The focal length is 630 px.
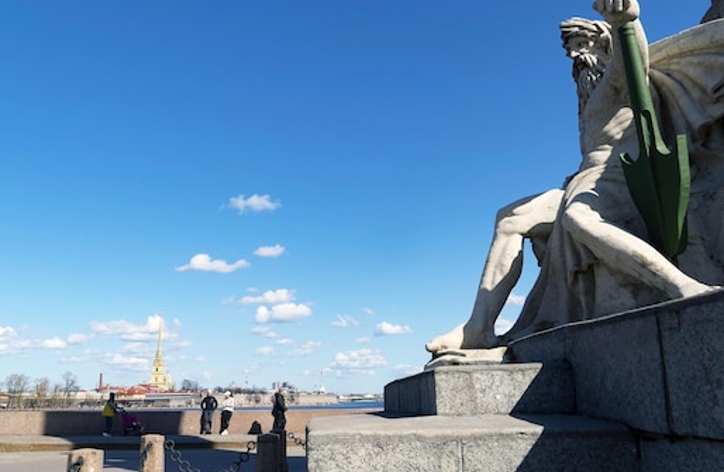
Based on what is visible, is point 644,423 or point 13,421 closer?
point 644,423

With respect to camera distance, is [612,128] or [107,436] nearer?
[612,128]

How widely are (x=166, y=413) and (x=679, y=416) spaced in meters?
18.4

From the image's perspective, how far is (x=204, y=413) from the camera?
1767cm

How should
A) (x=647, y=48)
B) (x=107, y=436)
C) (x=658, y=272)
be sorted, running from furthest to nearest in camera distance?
(x=107, y=436) > (x=647, y=48) > (x=658, y=272)

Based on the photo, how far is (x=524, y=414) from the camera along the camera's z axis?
325cm

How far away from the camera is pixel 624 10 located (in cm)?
394

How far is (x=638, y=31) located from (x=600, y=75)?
76 cm

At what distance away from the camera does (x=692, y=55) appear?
14.6 feet

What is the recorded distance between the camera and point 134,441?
15.5 meters

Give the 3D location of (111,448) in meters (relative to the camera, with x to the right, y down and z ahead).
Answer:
(-6.16, 5.24, 15.19)

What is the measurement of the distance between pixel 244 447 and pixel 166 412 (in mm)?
5007

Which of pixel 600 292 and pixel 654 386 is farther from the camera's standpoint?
pixel 600 292

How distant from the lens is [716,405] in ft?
6.98

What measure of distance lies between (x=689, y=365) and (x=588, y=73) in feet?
11.1

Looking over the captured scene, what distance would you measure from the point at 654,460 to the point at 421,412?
1.64 meters

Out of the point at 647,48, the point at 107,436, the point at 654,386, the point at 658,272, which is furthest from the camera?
the point at 107,436

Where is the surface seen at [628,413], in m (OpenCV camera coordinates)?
(1.13, 0.75, 2.69)

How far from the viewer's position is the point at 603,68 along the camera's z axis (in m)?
5.03

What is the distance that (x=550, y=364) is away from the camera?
3395mm

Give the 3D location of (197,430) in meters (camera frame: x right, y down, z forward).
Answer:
(-4.91, 5.81, 18.51)

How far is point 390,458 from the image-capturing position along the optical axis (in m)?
2.59

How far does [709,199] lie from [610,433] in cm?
212
